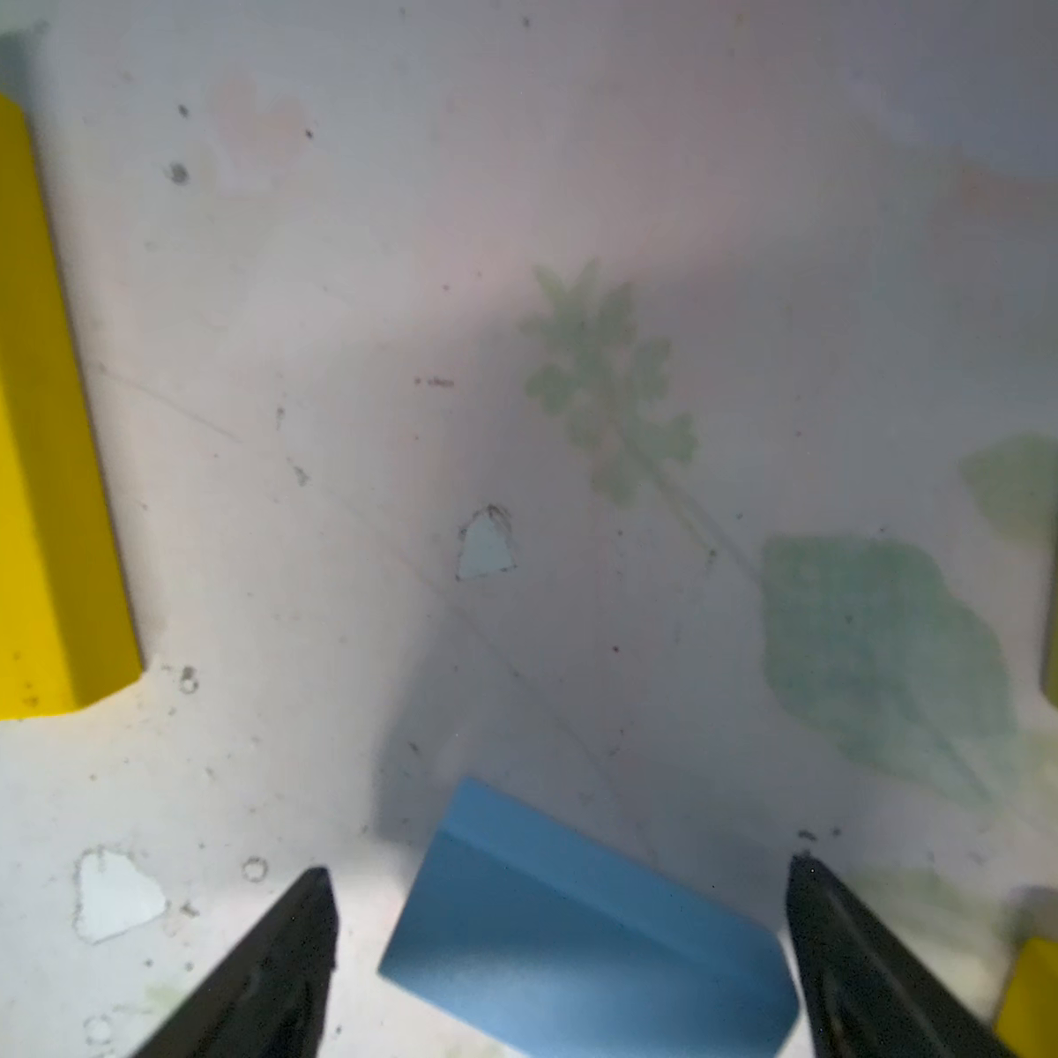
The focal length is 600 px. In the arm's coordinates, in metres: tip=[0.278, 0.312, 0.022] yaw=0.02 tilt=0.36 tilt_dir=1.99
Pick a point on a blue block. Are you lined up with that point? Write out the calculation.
Blue block: at (571, 936)
Where the gripper would land: (545, 882)
Offset right in the picture ≈ 0.005 m
Offset up in the picture ≈ -0.005 m
Picture right, in the arm's axes = (cos(yaw), sin(yaw)) = (cos(0.02), sin(0.02)) = (1.000, 0.020)
Picture up, in the arm's axes = (-sin(yaw), cos(yaw)) = (-0.020, 1.000)
Move = offset right × picture right + offset up × picture up = 0.005 × (1.000, 0.020) + (-0.005) × (-0.020, 1.000) = (0.005, -0.005) m
Target = tip + move = (0.278, 0.312) + (0.005, -0.005) = (0.283, 0.307) m
Length of the move = √(0.005² + (-0.005)²) = 0.007 m
Lined up (within 0.02 m)? 0.007 < 0.02, so yes
